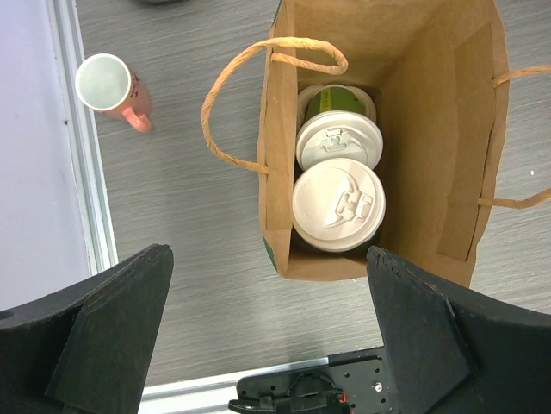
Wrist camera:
The left/right gap between the gripper fingers and the bag @ <430, 129> measures 13.4 centimeters right.
The bag @ <430, 129> sits 28.2 centimeters from the camera.
